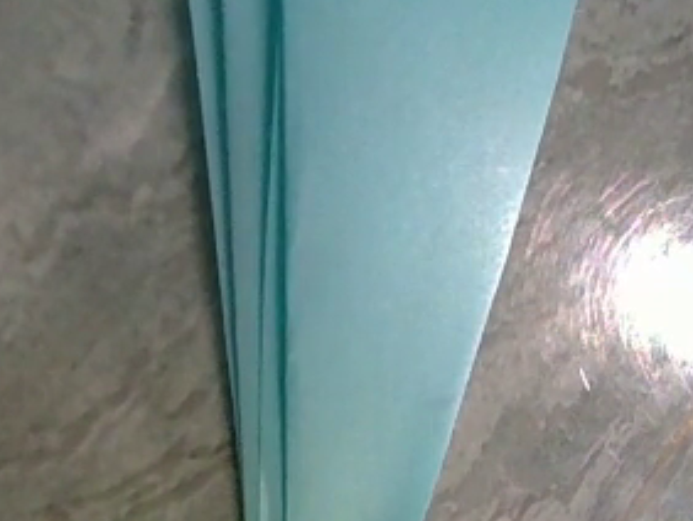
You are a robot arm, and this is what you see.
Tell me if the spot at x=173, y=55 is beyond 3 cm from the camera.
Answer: Yep
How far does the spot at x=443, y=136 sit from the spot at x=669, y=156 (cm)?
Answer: 4.7 cm
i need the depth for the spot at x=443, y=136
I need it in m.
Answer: 0.080 m
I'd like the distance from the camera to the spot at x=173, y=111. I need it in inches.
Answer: 2.4 in
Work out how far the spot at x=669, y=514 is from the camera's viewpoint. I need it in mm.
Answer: 152 mm
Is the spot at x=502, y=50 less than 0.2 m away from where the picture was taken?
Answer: Yep
